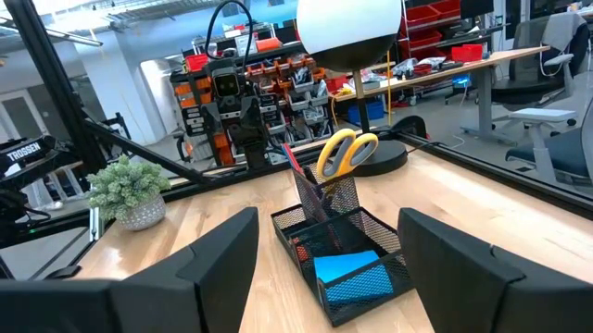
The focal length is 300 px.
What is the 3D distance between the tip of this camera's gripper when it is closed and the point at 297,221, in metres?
0.382

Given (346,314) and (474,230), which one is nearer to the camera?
(346,314)

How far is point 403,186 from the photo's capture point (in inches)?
20.82

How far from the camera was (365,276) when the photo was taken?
11.93 inches

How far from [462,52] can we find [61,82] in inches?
111.18

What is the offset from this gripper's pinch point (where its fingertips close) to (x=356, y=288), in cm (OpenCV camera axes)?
(4.9, 10.3, 19.2)

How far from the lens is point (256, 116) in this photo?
0.587 m

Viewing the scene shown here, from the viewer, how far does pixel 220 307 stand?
69mm

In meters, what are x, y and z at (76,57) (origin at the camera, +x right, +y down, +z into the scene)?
(-3.642, -1.819, 4.848)

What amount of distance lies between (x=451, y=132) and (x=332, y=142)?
11.125 feet

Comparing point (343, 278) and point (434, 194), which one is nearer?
point (343, 278)

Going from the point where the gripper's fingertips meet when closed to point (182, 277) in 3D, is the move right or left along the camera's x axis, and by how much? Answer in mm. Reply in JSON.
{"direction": "left", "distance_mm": 33}

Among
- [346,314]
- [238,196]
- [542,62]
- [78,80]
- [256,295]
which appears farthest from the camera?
[78,80]

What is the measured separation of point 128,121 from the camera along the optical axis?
528.0cm

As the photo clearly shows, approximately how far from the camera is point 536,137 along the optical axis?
4.411 feet

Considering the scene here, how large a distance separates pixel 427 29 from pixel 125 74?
5086mm

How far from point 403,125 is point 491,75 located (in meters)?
2.632

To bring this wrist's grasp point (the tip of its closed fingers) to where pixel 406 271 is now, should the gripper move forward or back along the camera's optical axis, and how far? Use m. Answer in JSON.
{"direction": "forward", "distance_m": 0.205}

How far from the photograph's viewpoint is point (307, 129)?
95.97 inches

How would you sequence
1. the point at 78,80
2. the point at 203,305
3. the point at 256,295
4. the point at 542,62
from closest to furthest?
the point at 203,305 < the point at 256,295 < the point at 542,62 < the point at 78,80

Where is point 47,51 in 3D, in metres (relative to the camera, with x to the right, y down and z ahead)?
(-0.510, -0.239, 0.601)

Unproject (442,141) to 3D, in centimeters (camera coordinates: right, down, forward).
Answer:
(150.2, -28.2, 308.1)

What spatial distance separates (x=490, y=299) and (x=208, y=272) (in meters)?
0.059

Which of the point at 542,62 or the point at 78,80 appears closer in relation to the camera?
the point at 542,62

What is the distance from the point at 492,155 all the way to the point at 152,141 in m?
5.305

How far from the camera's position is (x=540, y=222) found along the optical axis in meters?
0.360

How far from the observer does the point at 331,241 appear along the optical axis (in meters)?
0.398
